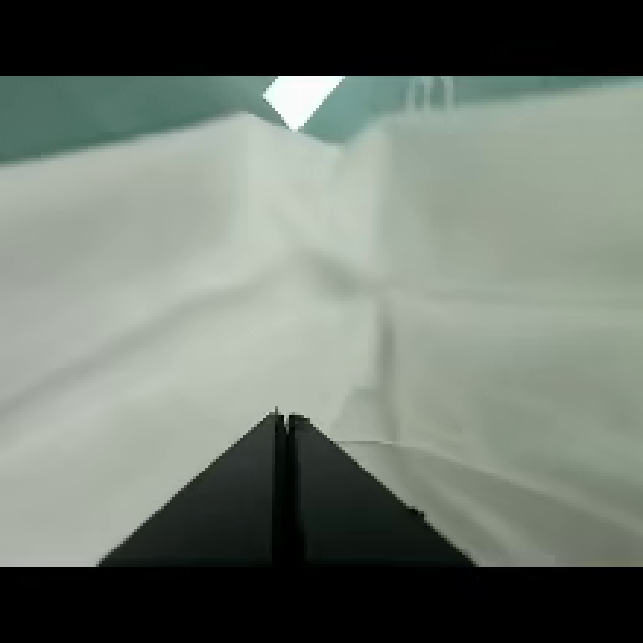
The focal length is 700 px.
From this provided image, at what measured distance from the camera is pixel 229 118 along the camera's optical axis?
7.20 inches

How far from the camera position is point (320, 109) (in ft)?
0.670

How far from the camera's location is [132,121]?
164mm

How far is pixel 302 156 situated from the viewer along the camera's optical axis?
0.676 feet

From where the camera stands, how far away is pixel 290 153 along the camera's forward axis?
0.203 metres

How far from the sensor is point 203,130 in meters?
0.178

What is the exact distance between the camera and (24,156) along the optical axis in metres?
0.151

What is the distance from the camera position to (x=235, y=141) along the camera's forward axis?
187 mm

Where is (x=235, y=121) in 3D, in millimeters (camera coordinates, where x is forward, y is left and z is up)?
(184, 23, 53)

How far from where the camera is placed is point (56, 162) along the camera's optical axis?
6.14 inches
